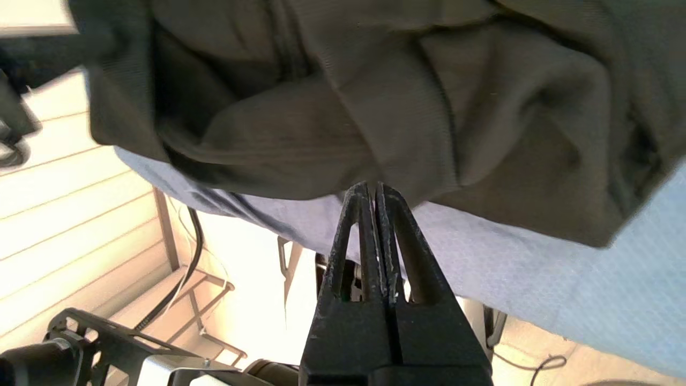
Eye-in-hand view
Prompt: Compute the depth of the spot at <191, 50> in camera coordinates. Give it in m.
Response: 0.255 metres.

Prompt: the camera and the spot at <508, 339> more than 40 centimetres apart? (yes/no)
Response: Yes.

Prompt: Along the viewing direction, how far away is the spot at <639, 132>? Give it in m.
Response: 0.208 metres.

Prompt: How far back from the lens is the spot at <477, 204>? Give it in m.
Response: 0.267 metres.

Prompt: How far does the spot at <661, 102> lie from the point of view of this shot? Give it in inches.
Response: 7.5 inches.

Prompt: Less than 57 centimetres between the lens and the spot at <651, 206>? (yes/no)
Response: Yes.

